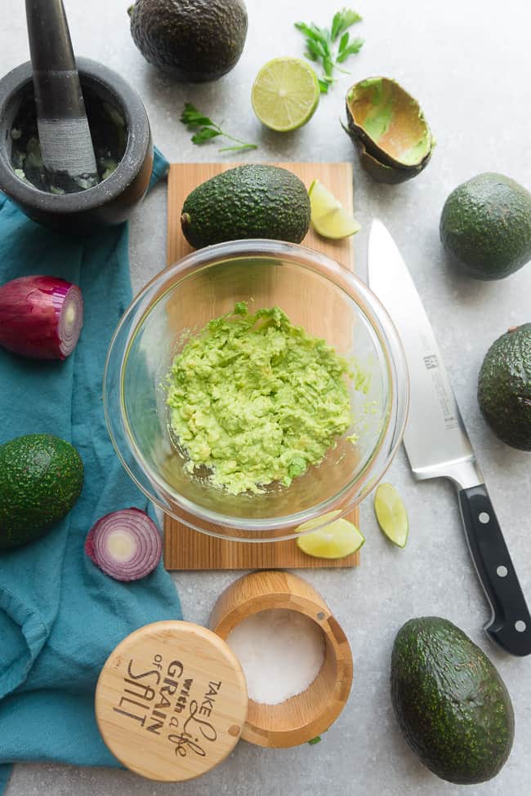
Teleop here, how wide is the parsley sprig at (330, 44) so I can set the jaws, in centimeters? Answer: 5 centimeters
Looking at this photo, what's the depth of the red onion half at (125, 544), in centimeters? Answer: 69 centimeters
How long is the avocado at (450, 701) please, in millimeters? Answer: 120 millimeters
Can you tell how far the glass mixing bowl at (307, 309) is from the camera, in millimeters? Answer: 695 millimeters
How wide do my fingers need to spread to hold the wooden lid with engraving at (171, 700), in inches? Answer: 4 inches
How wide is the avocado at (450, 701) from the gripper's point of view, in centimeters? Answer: 8 centimeters
